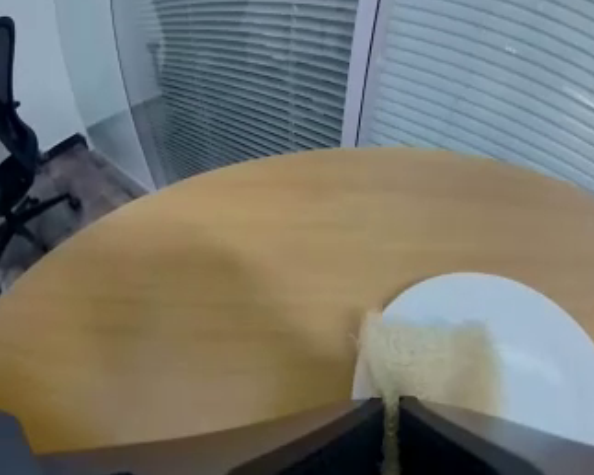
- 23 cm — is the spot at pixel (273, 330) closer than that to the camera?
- Yes
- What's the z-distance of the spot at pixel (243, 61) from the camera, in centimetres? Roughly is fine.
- Roughly 65 cm from the viewpoint.
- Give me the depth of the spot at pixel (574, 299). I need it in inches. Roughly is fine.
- Close to 5 in.
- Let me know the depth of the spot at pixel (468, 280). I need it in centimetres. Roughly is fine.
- Close to 14 cm.
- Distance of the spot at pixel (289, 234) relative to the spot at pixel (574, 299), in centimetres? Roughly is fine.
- 22 cm or so.
